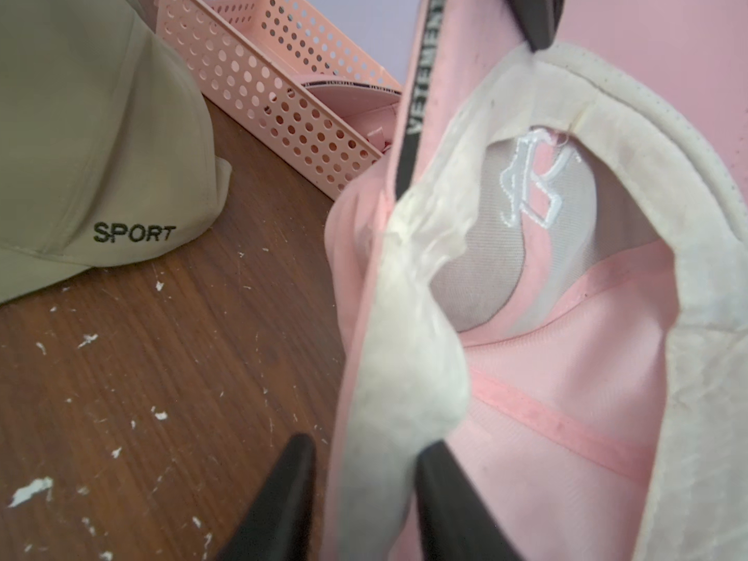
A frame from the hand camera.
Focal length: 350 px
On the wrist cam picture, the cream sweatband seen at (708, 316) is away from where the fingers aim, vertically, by 0.4 centimeters up.
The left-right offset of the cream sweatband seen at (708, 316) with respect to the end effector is 14.2 centimeters to the right.
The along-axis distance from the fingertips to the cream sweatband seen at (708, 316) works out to 5.2 centimeters.
